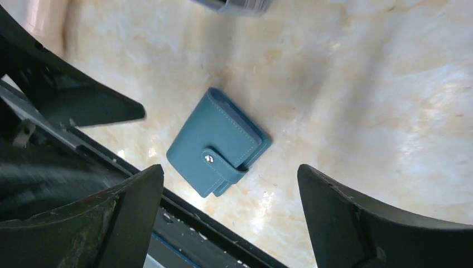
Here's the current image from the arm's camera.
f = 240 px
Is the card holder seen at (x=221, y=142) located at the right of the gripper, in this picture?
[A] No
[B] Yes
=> A
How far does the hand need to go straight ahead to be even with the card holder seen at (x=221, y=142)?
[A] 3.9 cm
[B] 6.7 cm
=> B
